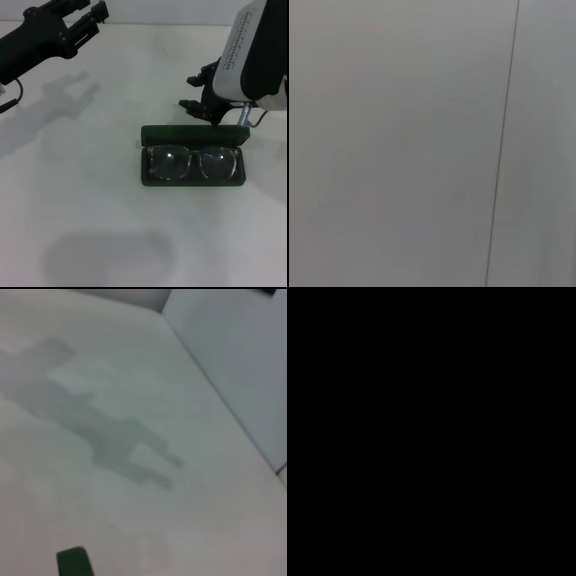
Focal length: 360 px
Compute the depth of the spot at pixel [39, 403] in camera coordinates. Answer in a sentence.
From the lens, the spot at pixel [39, 403] is about 0.399 metres away.
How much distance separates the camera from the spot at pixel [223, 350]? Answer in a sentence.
The spot at pixel [223, 350] appears at a camera distance of 0.595 metres.
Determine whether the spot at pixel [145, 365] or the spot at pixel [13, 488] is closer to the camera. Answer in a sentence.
Measured from the camera, the closer of the spot at pixel [145, 365] and the spot at pixel [13, 488] is the spot at pixel [13, 488].
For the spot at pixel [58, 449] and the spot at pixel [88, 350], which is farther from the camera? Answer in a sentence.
Of the pair the spot at pixel [58, 449] and the spot at pixel [88, 350], the one farther out is the spot at pixel [88, 350].
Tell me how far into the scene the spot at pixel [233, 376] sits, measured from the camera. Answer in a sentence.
The distance between the lens and the spot at pixel [233, 376] is 0.580 metres.
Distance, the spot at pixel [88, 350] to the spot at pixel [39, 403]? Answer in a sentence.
The actual distance between the spot at pixel [88, 350] and the spot at pixel [39, 403] is close to 0.155 metres.
